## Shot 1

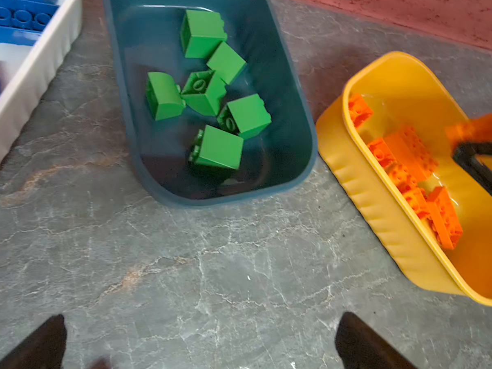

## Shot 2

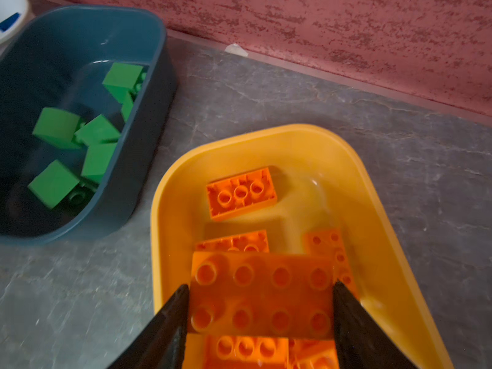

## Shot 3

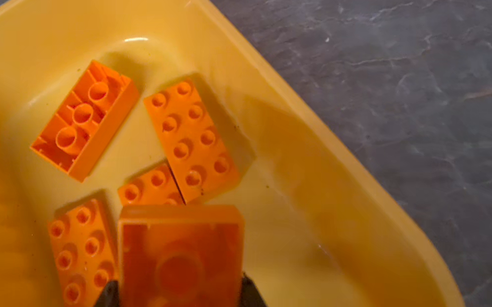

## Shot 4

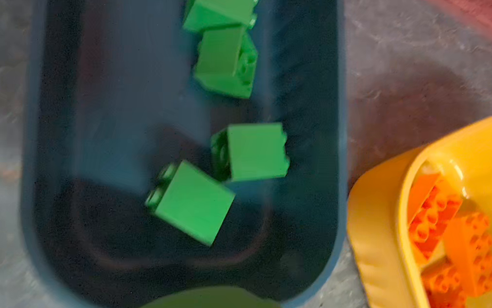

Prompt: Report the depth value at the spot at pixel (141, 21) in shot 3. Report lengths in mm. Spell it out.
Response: Two hundred five millimetres.

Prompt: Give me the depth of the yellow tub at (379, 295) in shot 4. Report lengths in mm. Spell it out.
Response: Two hundred forty-eight millimetres.

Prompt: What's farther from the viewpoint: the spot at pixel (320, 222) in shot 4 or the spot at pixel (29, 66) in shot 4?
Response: The spot at pixel (320, 222) in shot 4.

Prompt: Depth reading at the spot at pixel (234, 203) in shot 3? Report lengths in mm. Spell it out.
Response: One hundred ninety-four millimetres.

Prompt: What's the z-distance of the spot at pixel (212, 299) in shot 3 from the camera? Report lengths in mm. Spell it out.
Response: Eighty-two millimetres.

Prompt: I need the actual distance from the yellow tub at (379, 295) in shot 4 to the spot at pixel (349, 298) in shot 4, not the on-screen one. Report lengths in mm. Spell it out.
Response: Twenty-seven millimetres.

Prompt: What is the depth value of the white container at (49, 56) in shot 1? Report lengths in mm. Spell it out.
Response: One hundred ninety-four millimetres.

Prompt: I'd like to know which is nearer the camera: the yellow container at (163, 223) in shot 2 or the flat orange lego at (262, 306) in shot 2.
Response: The flat orange lego.

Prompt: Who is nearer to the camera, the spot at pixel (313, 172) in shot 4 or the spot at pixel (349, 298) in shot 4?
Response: The spot at pixel (313, 172) in shot 4.

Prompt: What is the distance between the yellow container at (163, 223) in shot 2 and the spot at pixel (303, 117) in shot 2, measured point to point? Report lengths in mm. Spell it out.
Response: One hundred ninety-one millimetres.

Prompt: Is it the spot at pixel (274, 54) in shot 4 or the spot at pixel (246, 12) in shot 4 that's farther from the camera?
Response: The spot at pixel (274, 54) in shot 4.

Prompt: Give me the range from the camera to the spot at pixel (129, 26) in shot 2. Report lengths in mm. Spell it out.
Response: Two hundred forty-nine millimetres.

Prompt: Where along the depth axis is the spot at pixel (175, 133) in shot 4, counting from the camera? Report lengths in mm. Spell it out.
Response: Two hundred twenty millimetres.

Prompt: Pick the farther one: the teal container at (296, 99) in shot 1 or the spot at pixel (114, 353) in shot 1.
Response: The teal container at (296, 99) in shot 1.

